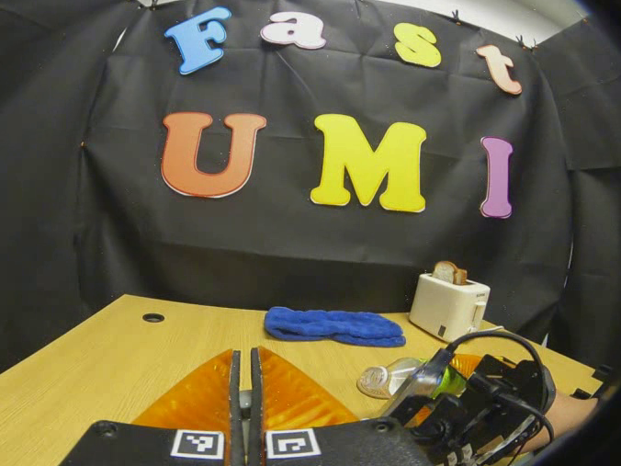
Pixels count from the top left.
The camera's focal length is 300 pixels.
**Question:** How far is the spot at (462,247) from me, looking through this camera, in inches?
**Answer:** It's roughly 31.8 in from the lens.

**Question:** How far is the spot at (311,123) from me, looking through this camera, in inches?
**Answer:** It's roughly 30.9 in from the lens.

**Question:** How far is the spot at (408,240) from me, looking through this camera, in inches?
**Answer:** It's roughly 31.2 in from the lens.

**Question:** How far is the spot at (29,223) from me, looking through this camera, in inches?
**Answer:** It's roughly 19.6 in from the lens.

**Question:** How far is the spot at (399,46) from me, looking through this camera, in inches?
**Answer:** It's roughly 31.5 in from the lens.

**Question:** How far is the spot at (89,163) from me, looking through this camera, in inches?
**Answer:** It's roughly 26.3 in from the lens.

